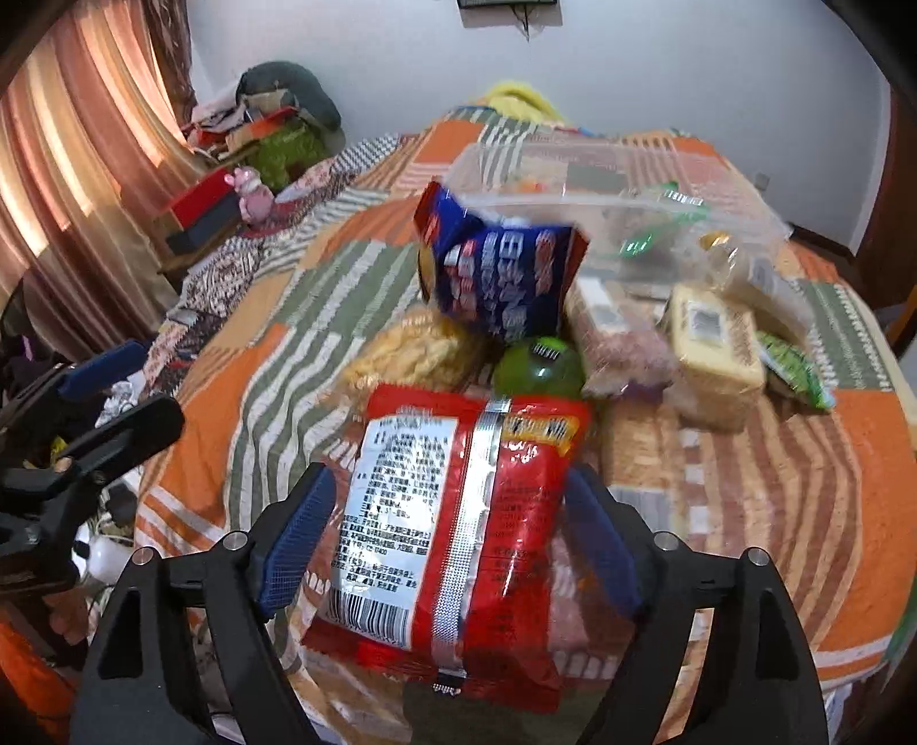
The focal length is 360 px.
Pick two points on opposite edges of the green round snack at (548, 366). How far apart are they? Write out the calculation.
True size ≈ 3.4 cm
Endpoints: (497, 365), (581, 368)
Size in pixels = √((581 - 497)² + (368 - 365)²) = 84 px
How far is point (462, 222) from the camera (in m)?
0.125
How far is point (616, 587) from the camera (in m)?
0.062
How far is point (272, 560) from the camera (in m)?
0.065
